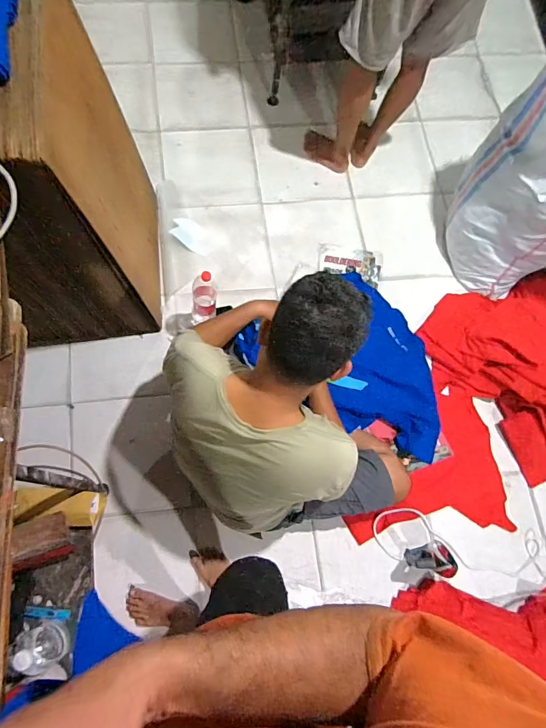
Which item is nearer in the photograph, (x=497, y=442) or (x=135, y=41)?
(x=497, y=442)

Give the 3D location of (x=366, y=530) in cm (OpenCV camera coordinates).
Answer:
(30.2, 58.1, 135.7)

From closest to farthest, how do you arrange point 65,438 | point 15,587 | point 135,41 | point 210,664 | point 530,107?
1. point 210,664
2. point 15,587
3. point 65,438
4. point 530,107
5. point 135,41

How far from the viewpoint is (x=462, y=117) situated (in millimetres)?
2118

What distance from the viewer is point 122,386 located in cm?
141.1

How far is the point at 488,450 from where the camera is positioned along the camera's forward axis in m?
1.538

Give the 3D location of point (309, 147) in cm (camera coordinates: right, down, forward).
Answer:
(12.9, -92.8, 189.4)

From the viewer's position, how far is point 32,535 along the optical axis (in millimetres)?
938

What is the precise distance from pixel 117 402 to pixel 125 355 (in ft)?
0.624

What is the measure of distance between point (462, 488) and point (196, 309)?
1.149m

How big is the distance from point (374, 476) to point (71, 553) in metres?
0.905

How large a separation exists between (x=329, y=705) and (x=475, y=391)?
1.511m

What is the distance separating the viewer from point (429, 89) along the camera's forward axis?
2125mm

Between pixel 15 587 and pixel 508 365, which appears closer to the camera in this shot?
pixel 15 587

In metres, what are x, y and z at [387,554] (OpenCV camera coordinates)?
(0.371, 0.656, 1.345)

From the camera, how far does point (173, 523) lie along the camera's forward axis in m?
1.255

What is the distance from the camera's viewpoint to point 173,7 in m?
2.129

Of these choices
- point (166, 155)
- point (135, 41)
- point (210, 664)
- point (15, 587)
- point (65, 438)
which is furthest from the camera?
point (135, 41)

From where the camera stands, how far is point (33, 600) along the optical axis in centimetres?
93.7

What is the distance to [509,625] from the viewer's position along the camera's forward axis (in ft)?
4.188

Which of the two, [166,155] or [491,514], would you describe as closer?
[491,514]

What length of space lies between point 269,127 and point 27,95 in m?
1.341

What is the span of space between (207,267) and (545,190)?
1.118 m
